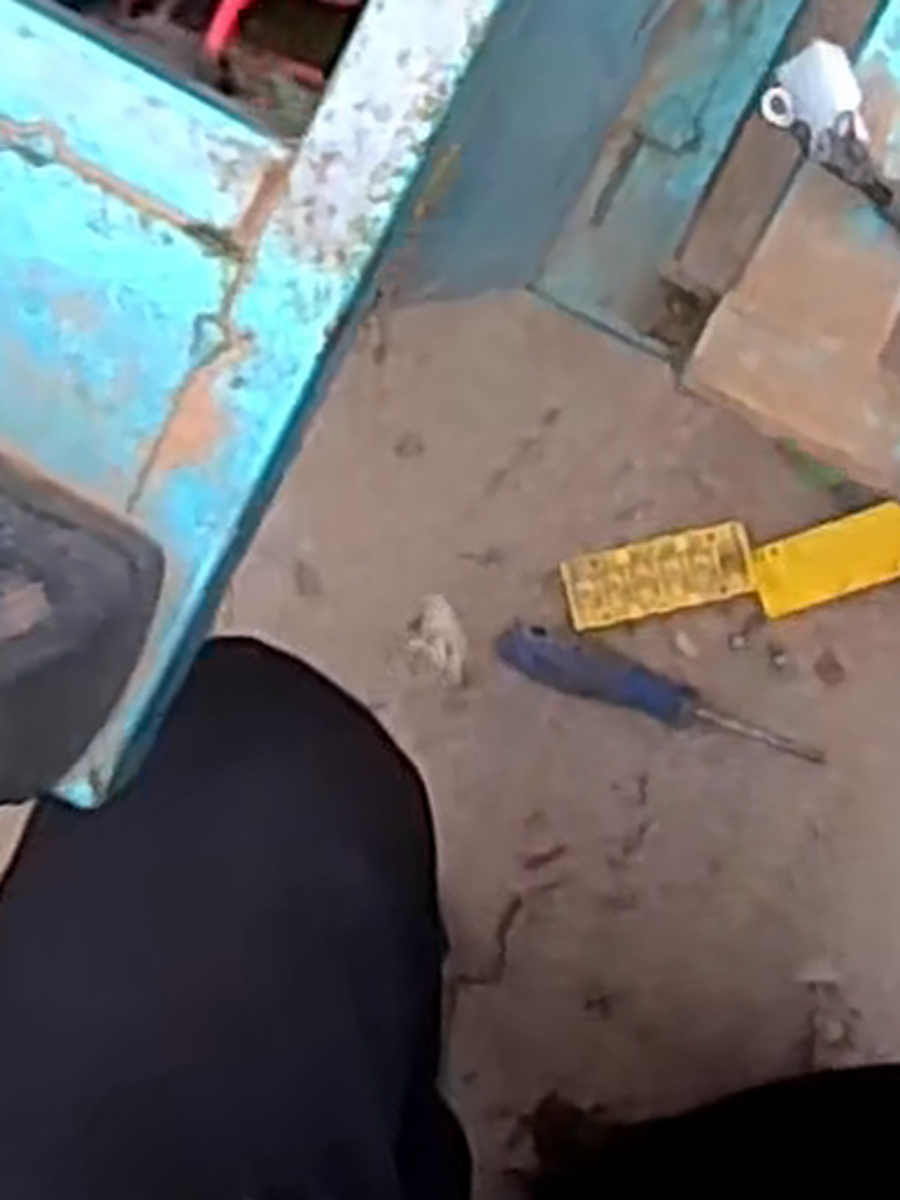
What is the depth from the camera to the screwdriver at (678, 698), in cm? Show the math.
Edges: (494, 643), (821, 753)
Real span across the line of sight ≈ 17.4 cm
Span in pixels = √((821 - 494)² + (753 - 643)²) = 345 px
Focal length ≈ 1800 px
Depth = focal length × real span / span in pixels = 1800 × 17.4 / 345 = 90.8 cm
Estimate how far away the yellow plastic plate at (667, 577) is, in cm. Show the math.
Edges: (562, 598), (752, 556)
Real span across the line of sight ≈ 9.7 cm
Span in pixels = √((752 - 562)² + (598 - 556)²) = 195 px
Depth = focal length × real span / span in pixels = 1800 × 9.7 / 195 = 89.5 cm
